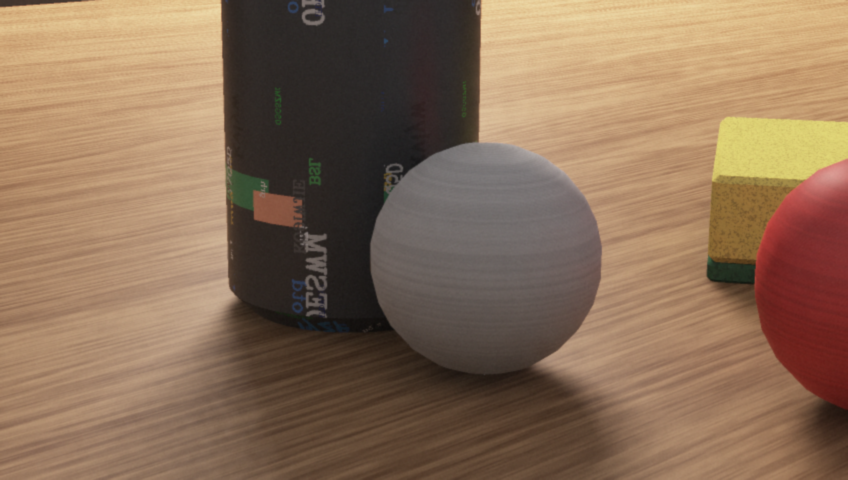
Tell me if the ball at (486,258) is nearer to the camera than 40 centimetres.
yes

is the point at (329,119) closer than 20 centimetres to the camera
no

the depth at the point at (363,182), in centimetres? Reply in plain English.
The range from the camera to the point at (363,182) is 37.9 centimetres.

how far is it the ball at (486,258) to the point at (264,275)
Give it in centimetres. Reply in plain English.
The real-world distance between the ball at (486,258) and the point at (264,275) is approximately 8.2 centimetres.

How far is the point at (238,213) from me, looking through this camera, in centimetres? Reply in plain English.
The distance between the lens and the point at (238,213) is 39.8 centimetres.

dist the point at (329,119) to the point at (585,464), in centimetres? Reply in plain English.
Straight-line distance, the point at (329,119) to the point at (585,464): 11.6 centimetres.

Please tell me the depth of the point at (585,464) as seen from the camera. Give it in centimetres. Reply in plain English.
The point at (585,464) lies at roughly 31.2 centimetres from the camera.

Let me know the depth of the point at (299,131). Give it in centimetres. Reply in plain English.
Seen from the camera, the point at (299,131) lies at a depth of 37.7 centimetres.

